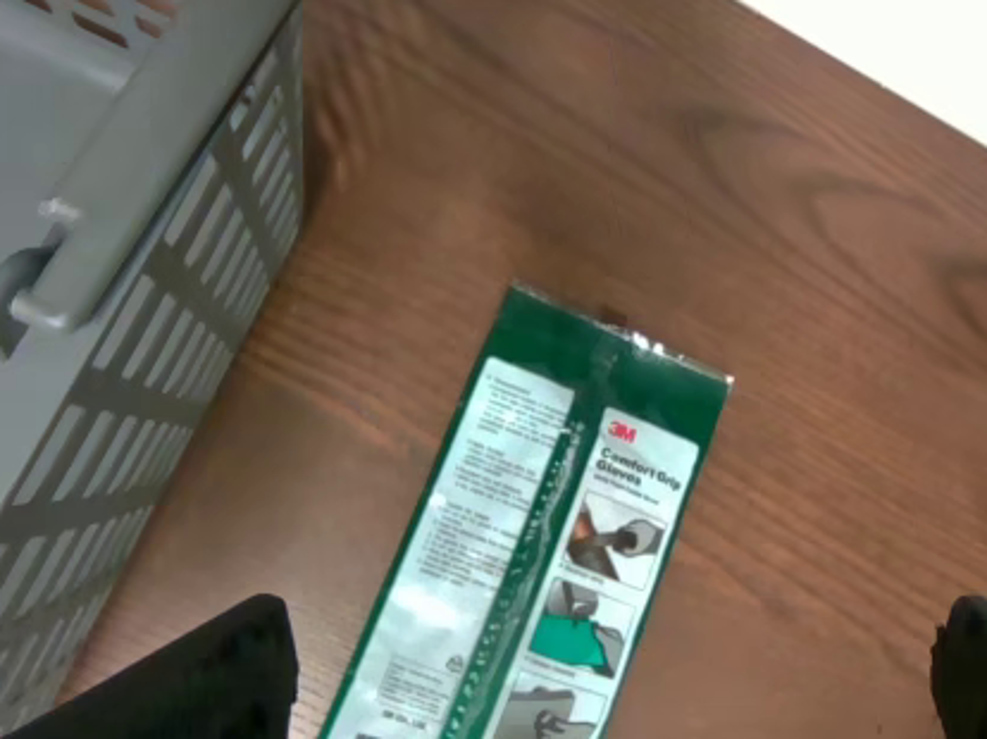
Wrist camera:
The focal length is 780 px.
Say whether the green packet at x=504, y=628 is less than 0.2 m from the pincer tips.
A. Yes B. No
B
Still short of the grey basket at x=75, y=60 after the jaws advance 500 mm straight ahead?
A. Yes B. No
B
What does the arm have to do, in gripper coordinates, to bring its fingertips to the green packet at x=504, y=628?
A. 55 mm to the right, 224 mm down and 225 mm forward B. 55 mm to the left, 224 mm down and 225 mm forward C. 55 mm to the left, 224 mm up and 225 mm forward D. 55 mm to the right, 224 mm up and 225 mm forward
B
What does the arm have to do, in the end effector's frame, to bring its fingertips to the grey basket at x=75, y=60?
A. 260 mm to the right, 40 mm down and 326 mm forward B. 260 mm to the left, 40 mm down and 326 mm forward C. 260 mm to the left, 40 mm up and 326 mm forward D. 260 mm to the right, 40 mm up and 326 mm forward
C
